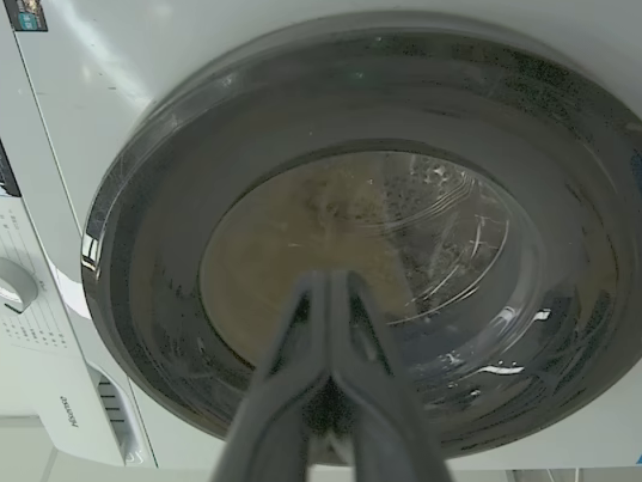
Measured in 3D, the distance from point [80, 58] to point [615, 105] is 13.8 in.
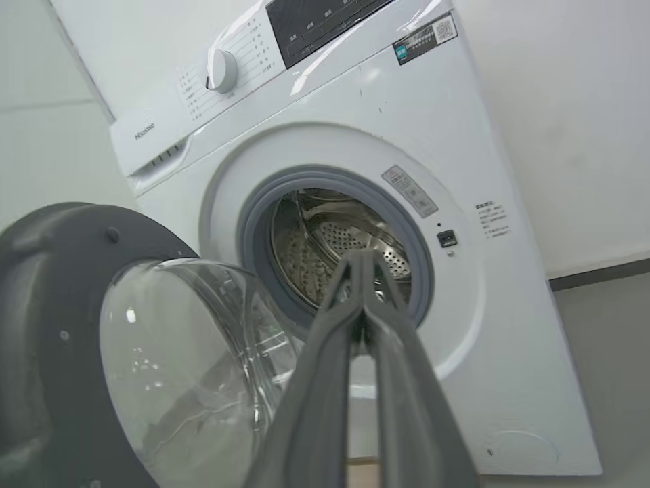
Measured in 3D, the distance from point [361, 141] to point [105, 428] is 14.9 in.
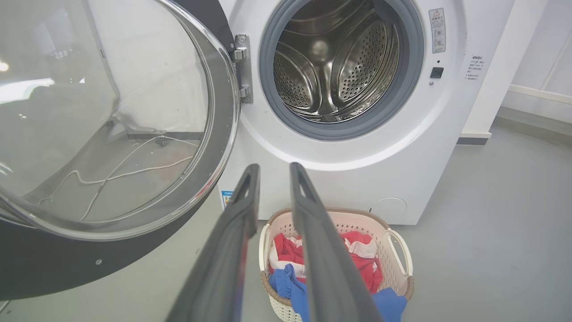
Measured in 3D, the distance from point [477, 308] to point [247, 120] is 28.4 in.
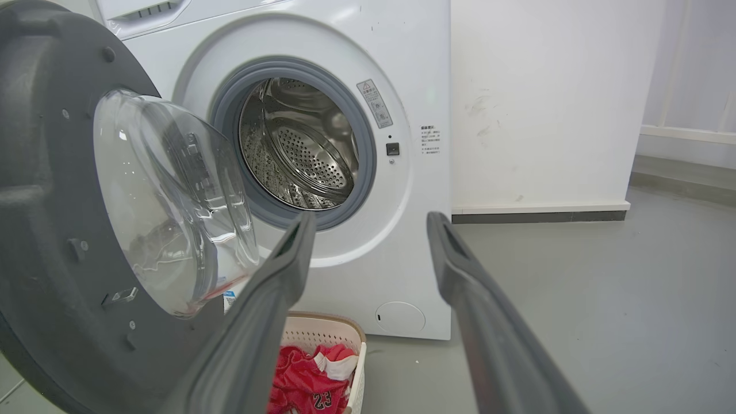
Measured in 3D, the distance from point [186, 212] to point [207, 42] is 13.3 in.
